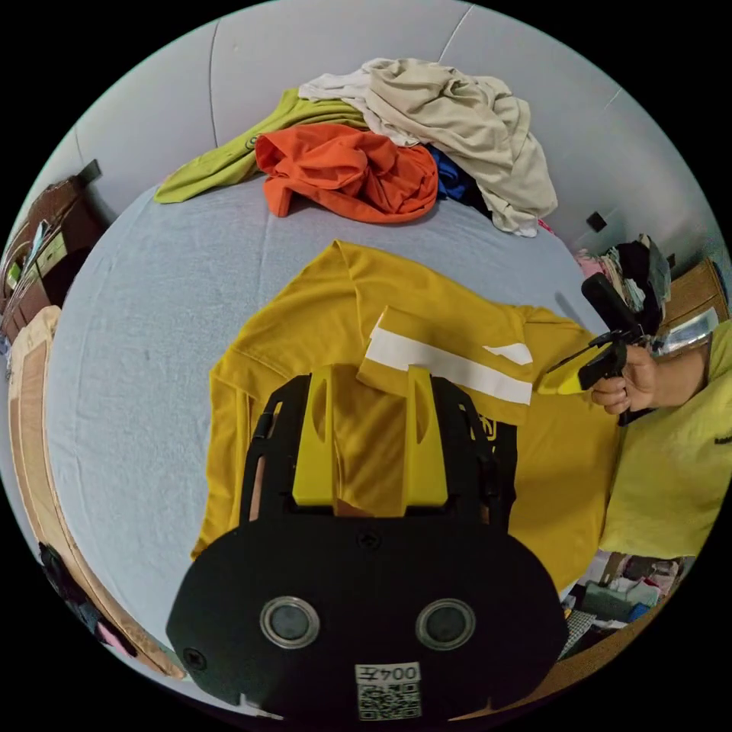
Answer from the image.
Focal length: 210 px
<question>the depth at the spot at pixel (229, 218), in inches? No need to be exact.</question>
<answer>Approximately 10 in</answer>
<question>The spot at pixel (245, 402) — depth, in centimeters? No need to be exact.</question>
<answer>Approximately 19 cm</answer>
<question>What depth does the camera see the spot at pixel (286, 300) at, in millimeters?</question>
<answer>Approximately 214 mm</answer>
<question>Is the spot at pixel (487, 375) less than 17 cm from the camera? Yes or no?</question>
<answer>No</answer>
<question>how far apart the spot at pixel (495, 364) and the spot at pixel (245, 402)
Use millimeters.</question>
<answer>Approximately 301 mm</answer>
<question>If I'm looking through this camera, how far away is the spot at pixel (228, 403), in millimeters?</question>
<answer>Approximately 187 mm</answer>
